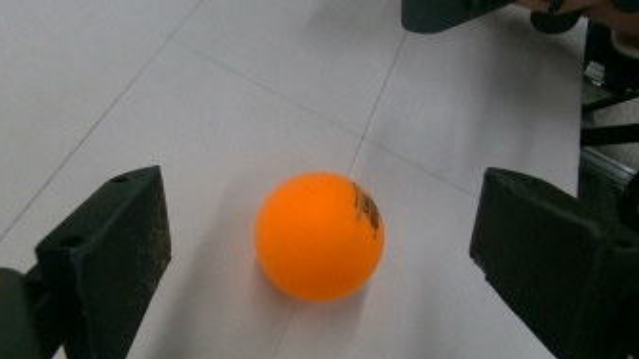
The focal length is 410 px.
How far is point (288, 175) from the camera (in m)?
0.163
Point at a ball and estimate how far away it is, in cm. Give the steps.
Position in the image: (320, 236)
Opposite edges: (319, 171), (319, 301)
Apparent span = 301 - 171 = 130 px
Actual span ~ 3.8 cm
Depth = focal length * actual span / apparent span = 410 * 3.8 / 130 = 12.0 cm
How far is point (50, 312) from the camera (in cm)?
6.9
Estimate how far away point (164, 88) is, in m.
0.164
